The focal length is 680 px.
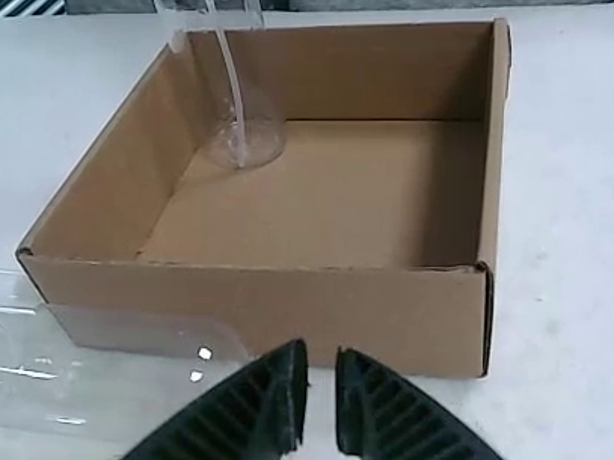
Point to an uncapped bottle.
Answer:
(79, 356)

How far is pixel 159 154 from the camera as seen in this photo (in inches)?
13.87

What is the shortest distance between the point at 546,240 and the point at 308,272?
13.6 centimetres

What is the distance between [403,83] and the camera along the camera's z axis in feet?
1.203

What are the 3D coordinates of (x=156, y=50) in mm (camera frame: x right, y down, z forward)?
(-105, -125, 495)

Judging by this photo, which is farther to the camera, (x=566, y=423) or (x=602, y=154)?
(x=602, y=154)

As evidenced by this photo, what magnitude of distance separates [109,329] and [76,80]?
0.848 ft

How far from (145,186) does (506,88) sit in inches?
6.88

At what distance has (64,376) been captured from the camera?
0.835 ft

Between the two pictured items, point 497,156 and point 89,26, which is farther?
point 89,26

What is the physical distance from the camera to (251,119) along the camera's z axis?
0.363m

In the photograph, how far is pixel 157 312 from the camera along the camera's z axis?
253 mm

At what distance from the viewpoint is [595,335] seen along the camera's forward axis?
258 mm

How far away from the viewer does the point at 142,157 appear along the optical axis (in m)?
0.335

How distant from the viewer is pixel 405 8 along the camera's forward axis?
0.506 meters

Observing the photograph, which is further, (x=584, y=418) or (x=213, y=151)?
(x=213, y=151)

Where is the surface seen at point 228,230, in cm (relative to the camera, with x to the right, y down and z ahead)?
(-3.8, 0.0, 33.7)

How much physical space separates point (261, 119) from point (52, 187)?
119mm

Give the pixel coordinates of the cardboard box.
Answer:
[303,303]
